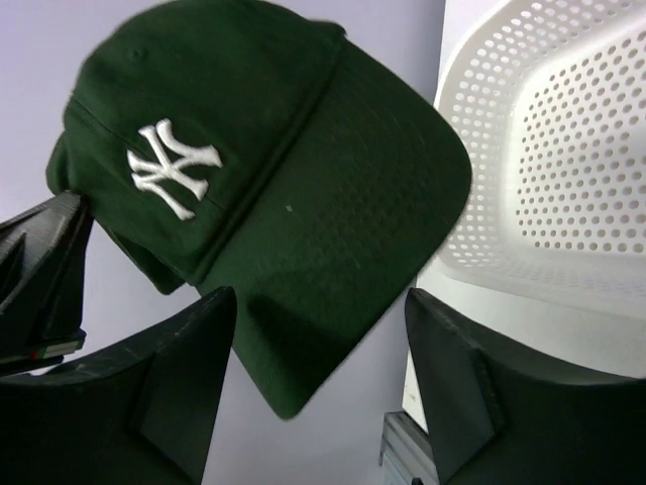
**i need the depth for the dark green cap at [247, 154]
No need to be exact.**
roughly 6 in

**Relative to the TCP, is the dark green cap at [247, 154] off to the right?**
no

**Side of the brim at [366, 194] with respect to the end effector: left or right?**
right

